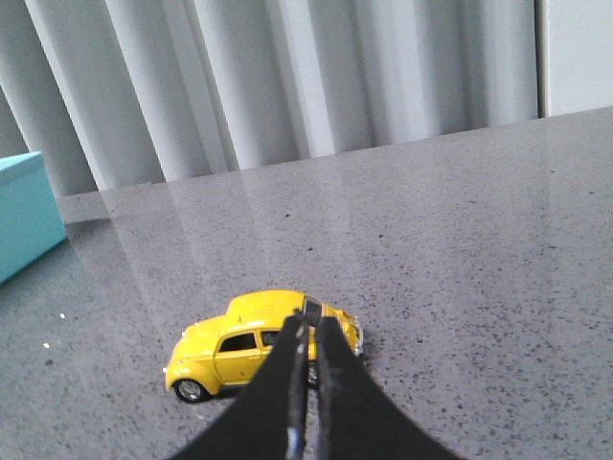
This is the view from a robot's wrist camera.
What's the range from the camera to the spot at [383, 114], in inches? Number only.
25.8
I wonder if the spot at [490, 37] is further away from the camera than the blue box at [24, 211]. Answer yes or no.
yes
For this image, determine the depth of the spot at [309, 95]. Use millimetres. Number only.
630
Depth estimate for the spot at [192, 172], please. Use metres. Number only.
0.710
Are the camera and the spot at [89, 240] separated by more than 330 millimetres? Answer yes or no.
yes
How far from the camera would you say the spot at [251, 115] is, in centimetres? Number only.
64.8
